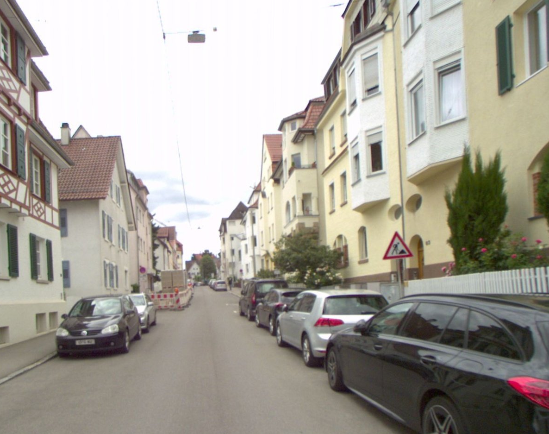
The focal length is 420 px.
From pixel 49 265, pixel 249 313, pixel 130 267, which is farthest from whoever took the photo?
pixel 130 267

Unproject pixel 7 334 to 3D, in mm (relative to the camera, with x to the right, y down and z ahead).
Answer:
(-7649, 3248, 10553)

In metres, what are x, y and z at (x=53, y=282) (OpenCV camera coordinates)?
(-8.45, 2.34, 14.66)

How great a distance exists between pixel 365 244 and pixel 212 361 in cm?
1376

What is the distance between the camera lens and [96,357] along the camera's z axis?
9.59 m

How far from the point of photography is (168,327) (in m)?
16.3

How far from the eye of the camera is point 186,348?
419 inches

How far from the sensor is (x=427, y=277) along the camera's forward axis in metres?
15.1

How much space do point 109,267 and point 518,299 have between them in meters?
22.0

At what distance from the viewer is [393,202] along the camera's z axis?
18.1 meters

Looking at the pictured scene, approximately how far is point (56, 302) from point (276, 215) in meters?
30.6

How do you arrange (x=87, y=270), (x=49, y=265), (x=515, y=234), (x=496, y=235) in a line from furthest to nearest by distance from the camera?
(x=87, y=270)
(x=49, y=265)
(x=515, y=234)
(x=496, y=235)

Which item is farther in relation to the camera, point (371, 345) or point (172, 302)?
point (172, 302)

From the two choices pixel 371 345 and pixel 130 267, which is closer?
pixel 371 345

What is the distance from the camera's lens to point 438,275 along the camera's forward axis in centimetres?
1448

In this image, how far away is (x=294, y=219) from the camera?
3109 cm

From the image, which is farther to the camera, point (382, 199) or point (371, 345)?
point (382, 199)

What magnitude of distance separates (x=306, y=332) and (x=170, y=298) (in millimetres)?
19556

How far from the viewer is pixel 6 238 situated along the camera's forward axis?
11.4 meters

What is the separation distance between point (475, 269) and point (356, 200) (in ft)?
31.1

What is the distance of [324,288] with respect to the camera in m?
21.8

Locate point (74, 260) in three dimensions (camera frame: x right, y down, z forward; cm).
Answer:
(-1152, 229, 2252)

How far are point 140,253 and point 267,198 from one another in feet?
55.3
